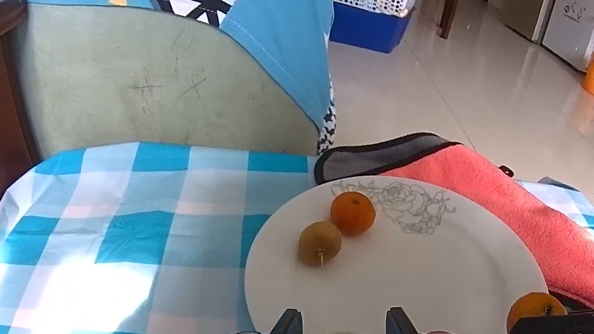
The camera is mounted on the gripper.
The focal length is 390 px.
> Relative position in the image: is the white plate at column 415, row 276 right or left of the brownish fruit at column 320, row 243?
right
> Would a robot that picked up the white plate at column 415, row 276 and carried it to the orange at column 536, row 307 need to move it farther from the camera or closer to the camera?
closer
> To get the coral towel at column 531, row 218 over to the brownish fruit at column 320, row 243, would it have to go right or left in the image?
left
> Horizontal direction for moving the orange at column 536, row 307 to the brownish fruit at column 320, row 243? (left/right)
left
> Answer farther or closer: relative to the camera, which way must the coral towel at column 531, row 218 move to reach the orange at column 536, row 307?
closer
